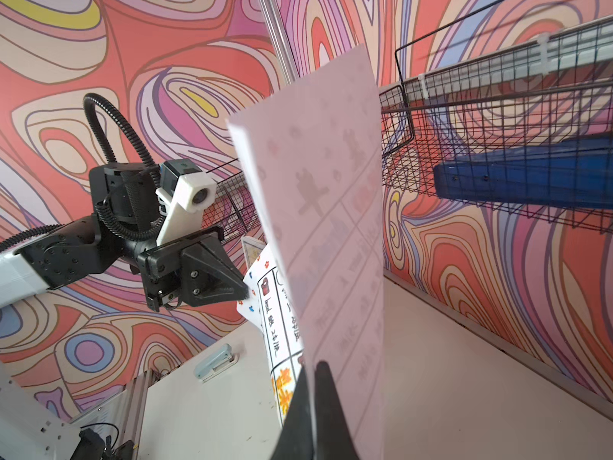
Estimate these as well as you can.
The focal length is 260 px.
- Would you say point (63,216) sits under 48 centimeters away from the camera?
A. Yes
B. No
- B
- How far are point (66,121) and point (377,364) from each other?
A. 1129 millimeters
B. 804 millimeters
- B
